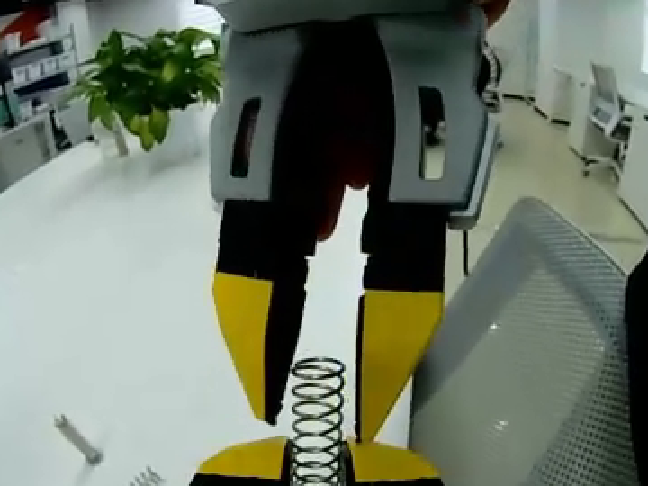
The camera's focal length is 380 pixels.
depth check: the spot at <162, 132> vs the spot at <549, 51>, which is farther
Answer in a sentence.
Between the spot at <162, 132> and the spot at <549, 51>, the greater distance from the camera belongs to the spot at <549, 51>.
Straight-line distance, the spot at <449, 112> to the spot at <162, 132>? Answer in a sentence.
In the real scene, the spot at <449, 112> and the spot at <162, 132> are separated by 30.3 inches, point to point.
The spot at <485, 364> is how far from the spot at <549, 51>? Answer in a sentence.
The real-world distance between the spot at <549, 51> and the spot at <485, 364> is approximately 193.9 inches.
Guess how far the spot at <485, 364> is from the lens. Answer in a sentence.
By my estimate, the spot at <485, 364> is 10.2 inches from the camera.
